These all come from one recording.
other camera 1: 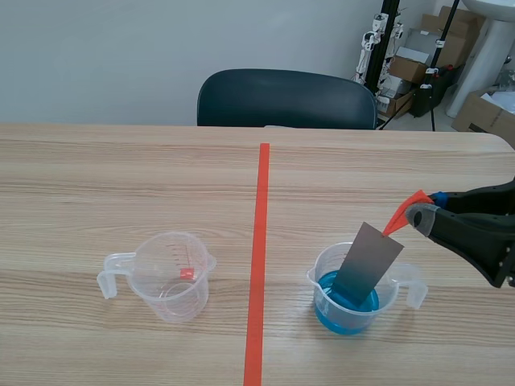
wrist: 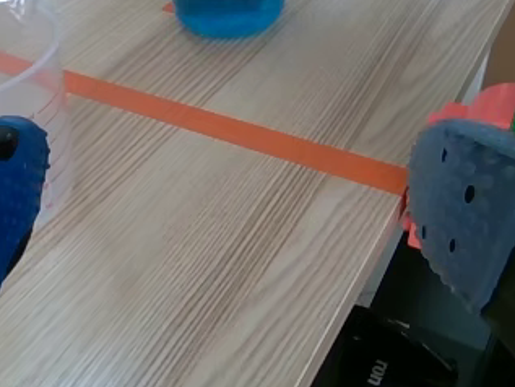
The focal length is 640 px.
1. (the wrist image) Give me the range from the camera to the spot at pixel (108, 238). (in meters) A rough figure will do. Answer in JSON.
{"estimate_m": 0.29}
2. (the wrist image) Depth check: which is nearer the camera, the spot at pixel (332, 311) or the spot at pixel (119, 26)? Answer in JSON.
{"estimate": "spot at pixel (332, 311)"}
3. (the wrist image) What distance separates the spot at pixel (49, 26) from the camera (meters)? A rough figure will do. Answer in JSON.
{"estimate_m": 0.28}
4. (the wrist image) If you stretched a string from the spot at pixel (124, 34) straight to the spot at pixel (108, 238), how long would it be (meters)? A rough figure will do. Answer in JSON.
{"estimate_m": 0.20}
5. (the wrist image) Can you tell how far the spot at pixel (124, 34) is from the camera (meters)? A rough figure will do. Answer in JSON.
{"estimate_m": 0.43}
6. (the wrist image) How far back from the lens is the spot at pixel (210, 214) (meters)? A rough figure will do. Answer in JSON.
{"estimate_m": 0.30}
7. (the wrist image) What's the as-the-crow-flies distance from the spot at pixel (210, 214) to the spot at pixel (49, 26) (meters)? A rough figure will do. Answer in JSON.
{"estimate_m": 0.11}
